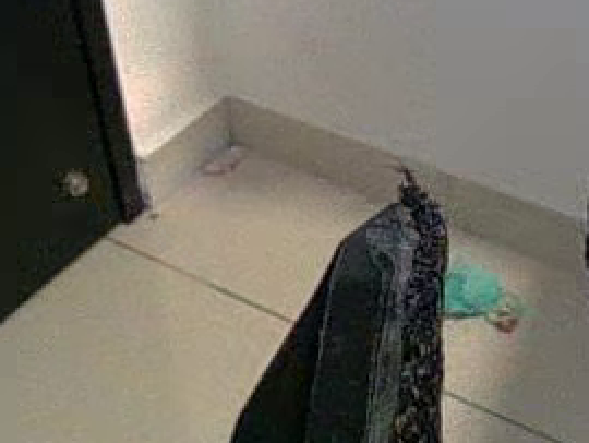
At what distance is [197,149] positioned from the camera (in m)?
1.33

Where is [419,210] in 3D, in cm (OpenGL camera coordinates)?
(1.4, 0.1, -10.0)

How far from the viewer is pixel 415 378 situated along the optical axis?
0.08 metres

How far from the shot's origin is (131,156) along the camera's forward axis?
1.22 m

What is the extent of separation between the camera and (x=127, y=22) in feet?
3.70

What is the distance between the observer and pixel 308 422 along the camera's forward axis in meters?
0.08

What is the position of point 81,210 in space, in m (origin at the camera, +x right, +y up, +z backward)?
(-0.264, 0.018, -1.185)

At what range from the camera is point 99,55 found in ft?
3.58

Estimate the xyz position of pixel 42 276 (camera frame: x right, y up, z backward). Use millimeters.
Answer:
(-306, -63, -1174)

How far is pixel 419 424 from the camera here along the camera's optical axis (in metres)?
0.08

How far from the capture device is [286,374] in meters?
0.08

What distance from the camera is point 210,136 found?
1.34 m
